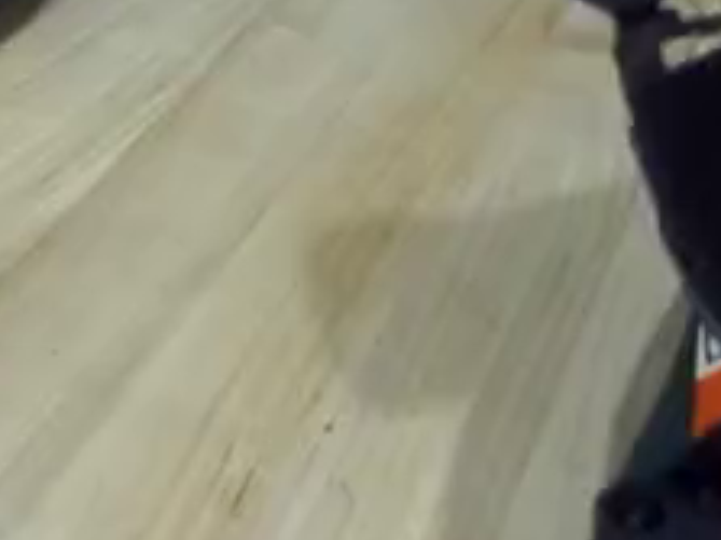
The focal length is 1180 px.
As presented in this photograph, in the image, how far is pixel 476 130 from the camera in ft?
1.152

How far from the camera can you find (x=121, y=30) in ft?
1.278

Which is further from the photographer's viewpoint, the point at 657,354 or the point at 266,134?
the point at 266,134

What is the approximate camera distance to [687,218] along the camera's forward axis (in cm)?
15.8

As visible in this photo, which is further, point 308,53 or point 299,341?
point 308,53

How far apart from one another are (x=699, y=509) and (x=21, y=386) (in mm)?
170

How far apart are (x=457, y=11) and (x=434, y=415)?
178 mm

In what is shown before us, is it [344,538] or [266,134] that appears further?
[266,134]

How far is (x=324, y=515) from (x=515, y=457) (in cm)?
4.4

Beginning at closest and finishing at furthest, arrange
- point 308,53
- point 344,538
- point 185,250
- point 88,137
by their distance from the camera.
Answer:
point 344,538 < point 185,250 < point 88,137 < point 308,53

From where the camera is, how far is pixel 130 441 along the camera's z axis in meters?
0.266

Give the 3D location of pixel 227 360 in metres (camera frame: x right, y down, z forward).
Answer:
(-0.030, 0.021, 0.284)

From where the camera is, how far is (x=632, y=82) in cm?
15.1

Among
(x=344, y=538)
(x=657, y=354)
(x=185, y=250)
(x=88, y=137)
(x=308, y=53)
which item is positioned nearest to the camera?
(x=344, y=538)

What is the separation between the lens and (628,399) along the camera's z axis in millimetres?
271

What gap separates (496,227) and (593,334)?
46 mm

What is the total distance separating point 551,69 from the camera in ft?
1.235

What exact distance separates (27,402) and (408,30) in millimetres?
181

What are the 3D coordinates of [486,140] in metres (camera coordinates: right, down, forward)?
(0.037, -0.038, 0.348)

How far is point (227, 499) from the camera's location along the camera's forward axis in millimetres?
253

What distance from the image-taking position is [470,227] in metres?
0.318

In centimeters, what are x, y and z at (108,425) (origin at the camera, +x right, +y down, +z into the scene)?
(-5.4, 3.4, 27.0)

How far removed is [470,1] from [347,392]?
0.182 m
